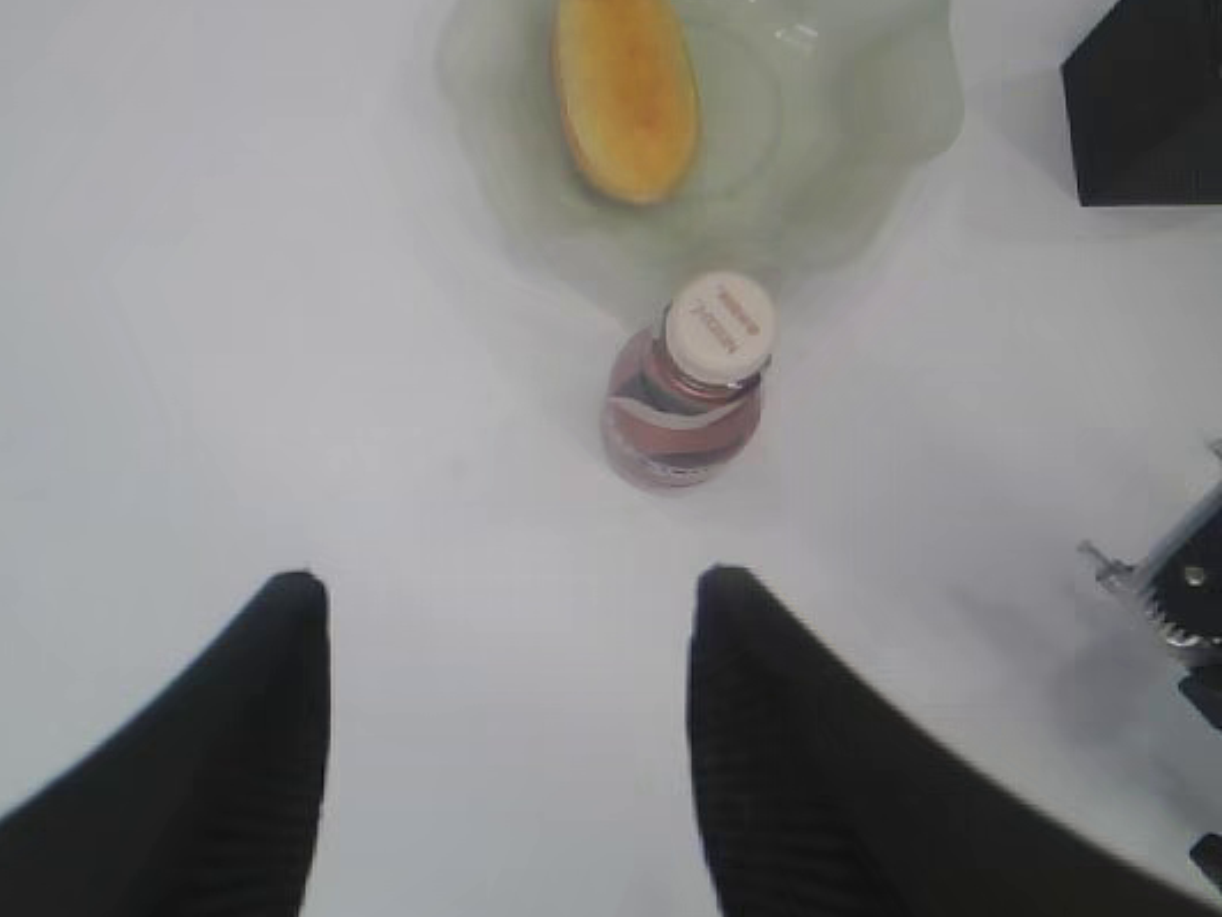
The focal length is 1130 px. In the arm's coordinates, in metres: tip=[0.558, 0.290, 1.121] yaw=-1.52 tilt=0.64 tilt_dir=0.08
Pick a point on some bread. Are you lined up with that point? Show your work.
Bread: at (621, 67)
Where the gripper would land if lowered vertically: (516, 666)
Gap right in the image ≈ 0.043 m
Gap up in the image ≈ 0.238 m
Image right, in the arm's axes = (cos(yaw), sin(yaw)) = (cos(-1.52), sin(-1.52)) = (0.051, -0.999)
Image up, in the arm's axes = (-sin(yaw), cos(yaw)) = (0.999, 0.051)
Move = gap right × image right + gap up × image up = 0.043 × (0.051, -0.999) + 0.238 × (0.999, 0.051) = (0.240, -0.031) m
Goal = tip + move = (0.558, 0.290) + (0.240, -0.031) = (0.798, 0.259) m
Distance to move = √(0.240² + (-0.031)²) = 0.242 m
Lined up (within 0.02 m)? 0.242 ≥ 0.02, so no
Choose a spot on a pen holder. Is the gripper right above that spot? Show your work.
Pen holder: at (1142, 81)
Where the gripper would land if lowered vertically: (516, 666)
Gap right in the image ≈ 0.251 m
Gap up in the image ≈ 0.230 m
Image right, in the arm's axes = (cos(yaw), sin(yaw)) = (cos(-1.52), sin(-1.52)) = (0.051, -0.999)
Image up, in the arm's axes = (-sin(yaw), cos(yaw)) = (0.999, 0.051)
Move = gap right × image right + gap up × image up = 0.251 × (0.051, -0.999) + 0.230 × (0.999, 0.051) = (0.243, -0.239) m
Goal = tip + move = (0.558, 0.290) + (0.243, -0.239) = (0.801, 0.051) m
Distance to move = √(0.243² + (-0.239)²) = 0.341 m
Lined up (within 0.02 m)? 0.341 ≥ 0.02, so no
